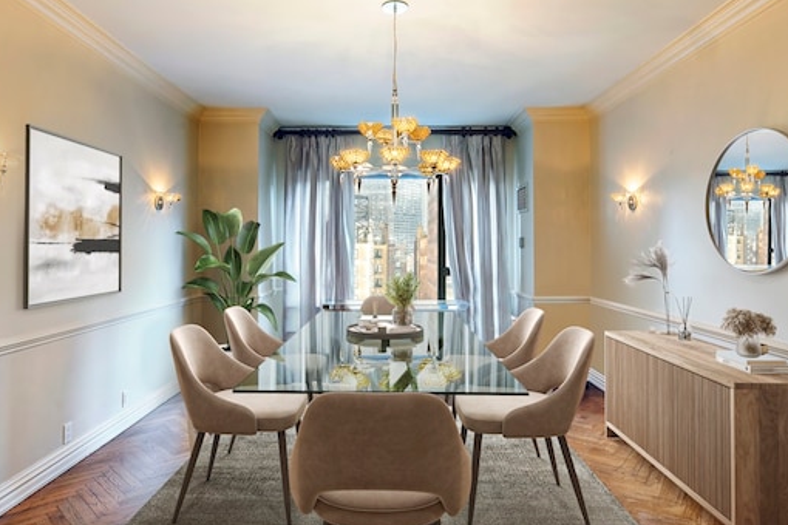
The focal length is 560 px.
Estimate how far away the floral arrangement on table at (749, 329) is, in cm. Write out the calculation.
Opposite edges: (721, 327), (777, 327)
Physical size ~ 25.9 cm
Size in pixels = 777 - 721 = 56 px
Distance from the camera = focal length * physical size / size in pixels = 560 * 25.9 / 56 = 259.0 cm
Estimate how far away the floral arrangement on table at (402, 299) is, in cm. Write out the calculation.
Opposite edges: (407, 272), (397, 326)
Physical size ~ 33.6 cm
Size in pixels = sqrt((407 - 397)**2 + (326 - 272)**2) = 55 px
Distance from the camera = focal length * physical size / size in pixels = 560 * 33.6 / 55 = 342.1 cm
